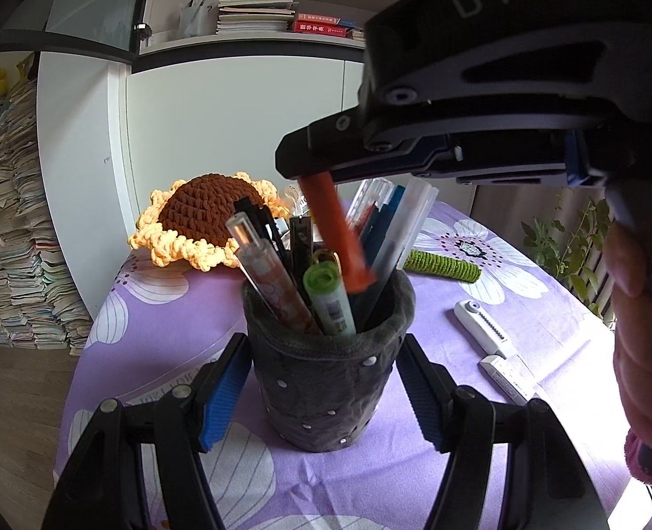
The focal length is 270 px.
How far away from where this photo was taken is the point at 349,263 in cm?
9.5

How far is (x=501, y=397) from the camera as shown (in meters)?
0.155

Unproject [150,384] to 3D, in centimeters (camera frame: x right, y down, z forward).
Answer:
(-12.7, 8.5, 15.0)

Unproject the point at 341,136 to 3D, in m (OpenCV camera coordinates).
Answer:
(0.004, -0.037, 0.072)

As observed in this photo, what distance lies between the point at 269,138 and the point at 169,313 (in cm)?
48.7

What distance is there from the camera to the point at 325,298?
7.5 cm

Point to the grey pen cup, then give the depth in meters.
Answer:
(326,378), 0.085 meters

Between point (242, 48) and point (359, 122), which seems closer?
point (359, 122)

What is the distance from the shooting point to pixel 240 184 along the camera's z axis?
12.12 inches

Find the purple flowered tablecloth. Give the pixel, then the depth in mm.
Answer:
[399,488], 107 mm

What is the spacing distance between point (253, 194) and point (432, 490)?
329 mm

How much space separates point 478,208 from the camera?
0.881 metres

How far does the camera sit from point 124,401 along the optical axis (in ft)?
0.435

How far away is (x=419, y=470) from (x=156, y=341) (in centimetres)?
21.5

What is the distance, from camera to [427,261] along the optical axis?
0.283 metres

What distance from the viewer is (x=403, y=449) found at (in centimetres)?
12.9

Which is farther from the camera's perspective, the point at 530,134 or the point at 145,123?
the point at 145,123

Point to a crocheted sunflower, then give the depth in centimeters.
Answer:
(211, 210), 26.1 centimeters

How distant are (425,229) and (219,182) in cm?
30.4

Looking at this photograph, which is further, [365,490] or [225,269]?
[225,269]
